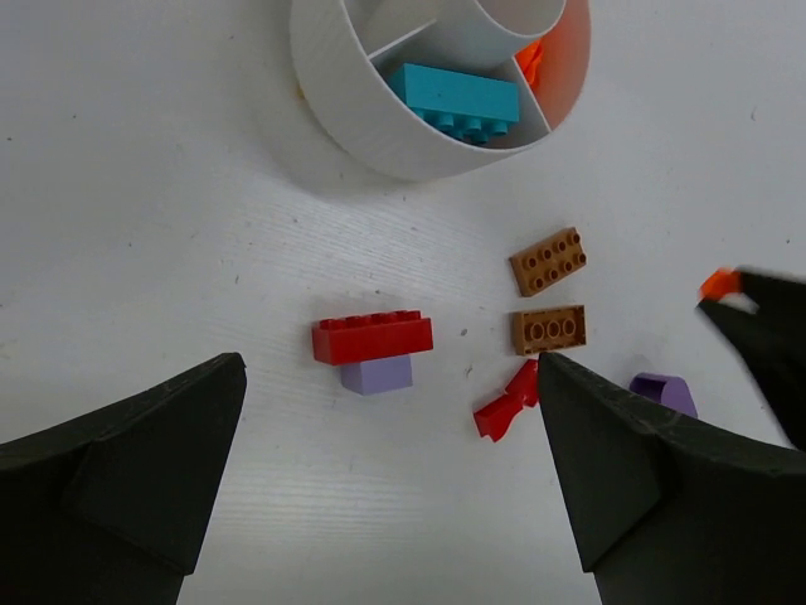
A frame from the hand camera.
In the photo, does the white divided dish at (348, 95) lie right or left of the teal brick at (474, 107)? Return JSON.
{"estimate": "left"}
Does the lilac brick at (373, 377) need to move down or up in the image so that it reaches the white divided dish at (348, 95)? Return JSON.
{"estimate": "up"}
With respect to the picture, does the teal brick at (474, 107) head down or up to reach the lilac brick at (373, 377)? Return JSON.
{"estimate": "down"}
Need to move the gripper away from the lilac brick at (373, 377) — which way sideways should it go? Return JSON.
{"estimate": "right"}
Would a 110 millimeters forward shift leave the gripper's fingertips beyond the lilac brick at (373, 377)? Return JSON.
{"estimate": true}
